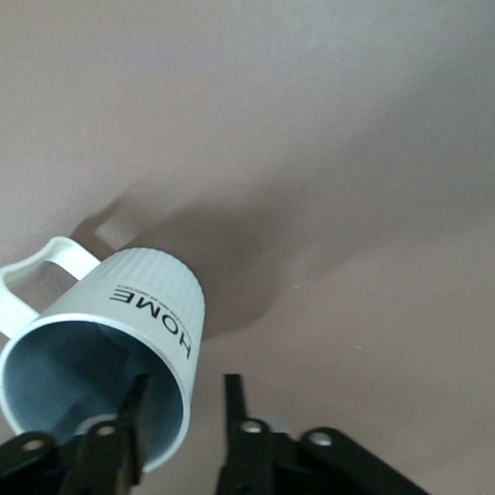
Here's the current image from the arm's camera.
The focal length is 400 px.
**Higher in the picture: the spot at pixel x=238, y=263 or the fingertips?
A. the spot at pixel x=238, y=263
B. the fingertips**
A.

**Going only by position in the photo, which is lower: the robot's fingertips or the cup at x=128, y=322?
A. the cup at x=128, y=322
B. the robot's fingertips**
B.

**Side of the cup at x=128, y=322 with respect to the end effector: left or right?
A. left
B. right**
A.

